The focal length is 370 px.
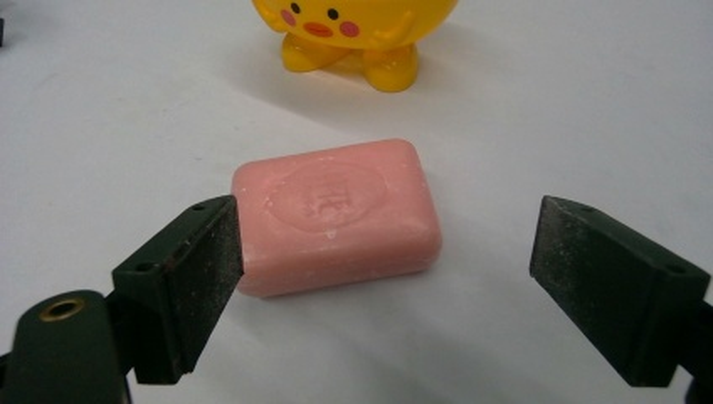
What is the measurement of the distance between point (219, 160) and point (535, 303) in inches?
6.32

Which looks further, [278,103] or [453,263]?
[278,103]

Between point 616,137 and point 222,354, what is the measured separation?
20.1 centimetres

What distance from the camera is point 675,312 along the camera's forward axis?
0.063m

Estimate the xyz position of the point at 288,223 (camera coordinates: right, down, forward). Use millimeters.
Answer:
(-24, 8, 129)

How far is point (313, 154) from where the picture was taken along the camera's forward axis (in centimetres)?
14.8

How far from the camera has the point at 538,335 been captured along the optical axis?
0.129m

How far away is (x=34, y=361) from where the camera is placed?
2.00 inches

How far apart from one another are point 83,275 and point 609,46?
1.006 ft

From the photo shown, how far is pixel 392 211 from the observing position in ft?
0.426

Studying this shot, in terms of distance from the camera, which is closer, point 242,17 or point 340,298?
point 340,298

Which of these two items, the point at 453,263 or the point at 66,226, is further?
the point at 66,226

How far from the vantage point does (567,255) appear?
0.273ft

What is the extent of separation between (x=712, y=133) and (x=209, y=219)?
226 millimetres

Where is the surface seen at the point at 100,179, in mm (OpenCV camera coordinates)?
(-135, -12, 191)

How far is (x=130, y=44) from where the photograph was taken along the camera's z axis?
27.1 centimetres

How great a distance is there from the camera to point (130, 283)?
6.2 cm

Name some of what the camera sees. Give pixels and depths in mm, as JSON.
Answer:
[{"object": "yellow bowl", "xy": [353, 34], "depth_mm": 181}]
